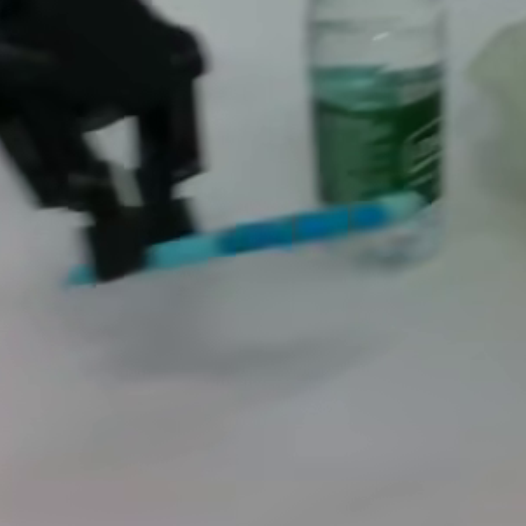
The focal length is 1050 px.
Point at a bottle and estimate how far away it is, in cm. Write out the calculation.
Location: (376, 2)
Endpoints: (308, 56), (444, 56)
Size in the image = 444 − 308 = 136 px
Real size ≈ 5.7 cm
Distance = focal length × real size / size in the image = 1050 × 5.7 / 136 = 44.0 cm
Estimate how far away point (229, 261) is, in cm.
48.8
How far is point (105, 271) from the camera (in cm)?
35.9
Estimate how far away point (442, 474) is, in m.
0.367
